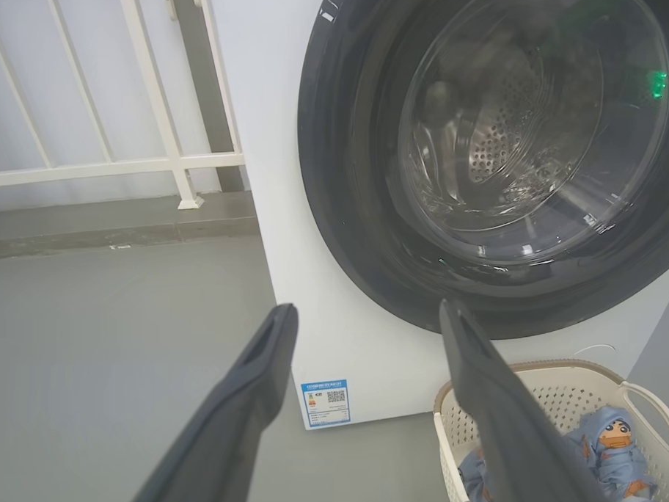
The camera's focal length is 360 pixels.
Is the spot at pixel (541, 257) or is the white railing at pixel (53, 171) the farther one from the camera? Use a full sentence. Comparing the white railing at pixel (53, 171) and the spot at pixel (541, 257), the more distant object is the white railing at pixel (53, 171).
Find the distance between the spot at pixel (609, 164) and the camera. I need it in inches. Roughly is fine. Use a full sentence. From where the picture was taken, the spot at pixel (609, 164) is about 16 in away.
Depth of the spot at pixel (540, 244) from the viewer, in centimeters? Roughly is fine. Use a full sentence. The distance between the lens and the spot at pixel (540, 244) is 43 cm.
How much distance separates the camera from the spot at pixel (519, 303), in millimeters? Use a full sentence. The spot at pixel (519, 303) has a depth from the camera of 423 mm.
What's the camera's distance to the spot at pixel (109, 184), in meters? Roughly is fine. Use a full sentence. Looking through the camera, the spot at pixel (109, 184) is about 1.07 m away.
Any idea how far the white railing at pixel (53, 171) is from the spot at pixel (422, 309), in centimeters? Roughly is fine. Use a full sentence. From the white railing at pixel (53, 171) to the spot at pixel (422, 309) it is 103 cm.
